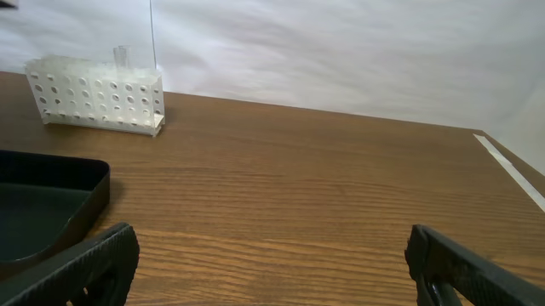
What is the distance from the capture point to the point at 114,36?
1.793 ft

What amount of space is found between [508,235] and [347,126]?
317 millimetres

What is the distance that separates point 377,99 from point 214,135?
0.376 m

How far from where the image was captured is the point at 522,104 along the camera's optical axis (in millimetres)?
628

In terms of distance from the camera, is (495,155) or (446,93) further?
(446,93)

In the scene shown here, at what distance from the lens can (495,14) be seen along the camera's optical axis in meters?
0.525

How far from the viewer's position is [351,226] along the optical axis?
345mm

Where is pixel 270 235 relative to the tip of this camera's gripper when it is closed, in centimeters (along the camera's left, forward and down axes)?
(0.1, 21.7, 6.0)

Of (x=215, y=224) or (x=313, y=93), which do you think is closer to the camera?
(x=215, y=224)

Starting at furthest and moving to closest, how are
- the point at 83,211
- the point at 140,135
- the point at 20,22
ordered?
the point at 20,22
the point at 140,135
the point at 83,211

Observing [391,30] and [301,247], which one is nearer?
[301,247]

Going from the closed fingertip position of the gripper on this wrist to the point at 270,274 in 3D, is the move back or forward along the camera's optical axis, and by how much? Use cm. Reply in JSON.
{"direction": "forward", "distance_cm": 17.5}

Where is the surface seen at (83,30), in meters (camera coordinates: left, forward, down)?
(0.365, 0.540, -0.246)

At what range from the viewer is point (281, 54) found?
0.568 meters

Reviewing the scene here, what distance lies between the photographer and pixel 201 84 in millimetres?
603

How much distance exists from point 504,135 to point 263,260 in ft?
2.310

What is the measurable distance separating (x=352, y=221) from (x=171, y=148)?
0.285m

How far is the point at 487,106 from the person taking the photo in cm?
63.3

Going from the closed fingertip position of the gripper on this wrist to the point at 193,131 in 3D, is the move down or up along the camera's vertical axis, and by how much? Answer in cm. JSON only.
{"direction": "up", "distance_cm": 7.3}

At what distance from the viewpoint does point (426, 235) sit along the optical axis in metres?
0.087

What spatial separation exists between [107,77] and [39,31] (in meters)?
0.280

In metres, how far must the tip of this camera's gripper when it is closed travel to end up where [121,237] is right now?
0.050

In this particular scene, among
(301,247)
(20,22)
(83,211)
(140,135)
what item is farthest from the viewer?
(20,22)

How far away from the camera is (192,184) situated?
0.370 m

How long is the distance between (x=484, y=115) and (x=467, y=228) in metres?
0.409

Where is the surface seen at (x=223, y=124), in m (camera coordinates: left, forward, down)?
(0.088, 0.517, -0.058)

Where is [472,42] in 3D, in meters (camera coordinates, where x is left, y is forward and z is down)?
(-0.402, 0.552, -0.226)
